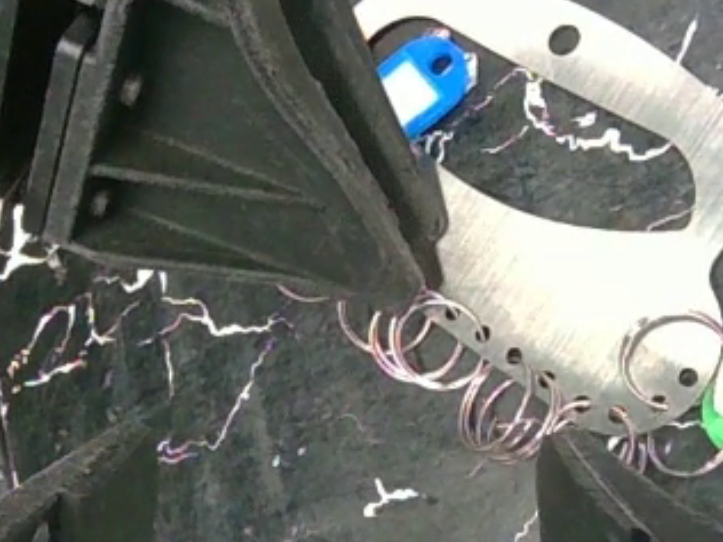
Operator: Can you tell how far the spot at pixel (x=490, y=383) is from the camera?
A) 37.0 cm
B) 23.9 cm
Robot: B
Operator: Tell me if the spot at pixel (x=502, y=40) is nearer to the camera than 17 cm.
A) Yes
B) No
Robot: B
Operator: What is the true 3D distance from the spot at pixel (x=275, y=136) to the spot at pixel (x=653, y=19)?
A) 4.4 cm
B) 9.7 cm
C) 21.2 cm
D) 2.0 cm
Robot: B
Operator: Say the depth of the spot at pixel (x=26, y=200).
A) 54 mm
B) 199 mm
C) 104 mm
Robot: B
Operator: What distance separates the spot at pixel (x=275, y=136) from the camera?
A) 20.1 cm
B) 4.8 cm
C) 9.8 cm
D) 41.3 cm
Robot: A
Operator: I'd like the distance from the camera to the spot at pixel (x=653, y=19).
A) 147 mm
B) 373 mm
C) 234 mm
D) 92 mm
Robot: C
